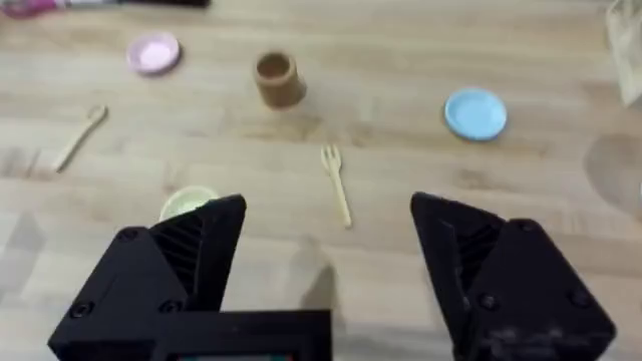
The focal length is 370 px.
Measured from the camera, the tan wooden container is 18.4 inches away.
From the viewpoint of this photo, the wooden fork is 18.1 inches away.
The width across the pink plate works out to 3.3 inches.
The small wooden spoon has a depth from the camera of 20.2 inches.
